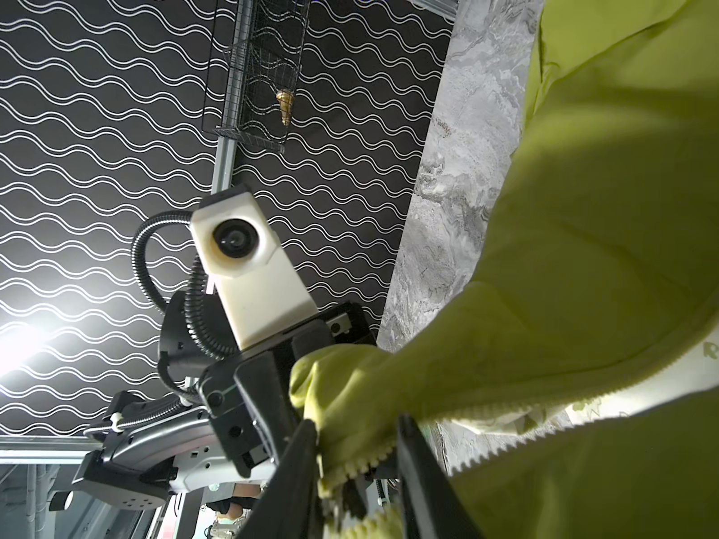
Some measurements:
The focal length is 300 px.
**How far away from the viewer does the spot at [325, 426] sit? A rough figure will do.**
9 cm

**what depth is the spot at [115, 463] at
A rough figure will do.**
34 cm

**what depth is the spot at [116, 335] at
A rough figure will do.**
62 cm

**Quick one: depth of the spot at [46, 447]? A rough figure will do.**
62 cm

